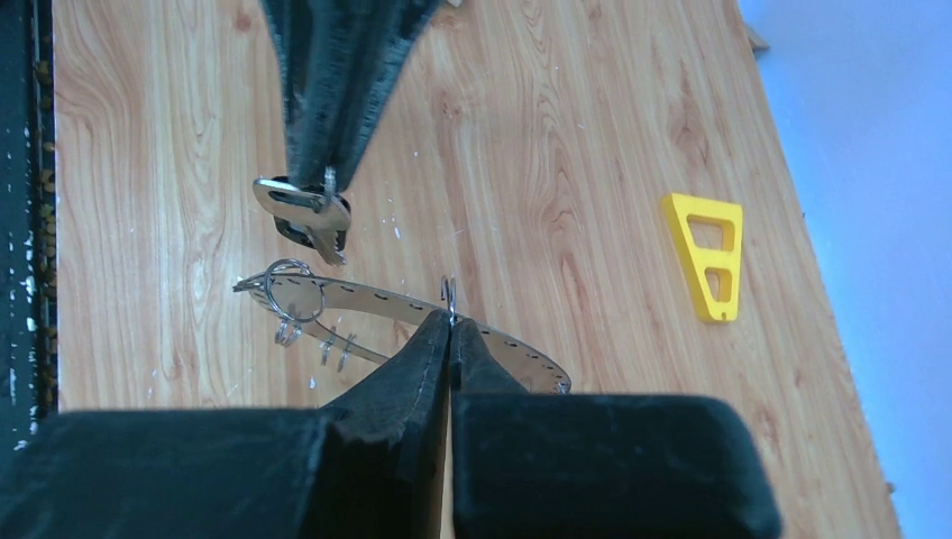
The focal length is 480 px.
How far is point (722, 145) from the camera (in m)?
0.542
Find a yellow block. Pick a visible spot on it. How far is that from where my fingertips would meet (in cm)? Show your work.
Where the fingertips would meet: at (451, 325), depth ≈ 14.9 cm
Yellow block: at (705, 210), depth ≈ 48.5 cm
Forward = object depth − fingertip depth = 48.5 − 14.9 = 33.6 cm
Right of the fingertips ≈ 24.3 cm
Down from the fingertips ≈ -7.5 cm
Total distance = √(forward² + right² + down²) = √(33.6² + 24.3² + (-7.5)²) = 42.1 cm
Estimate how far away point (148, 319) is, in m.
0.297
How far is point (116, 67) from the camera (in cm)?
32.3
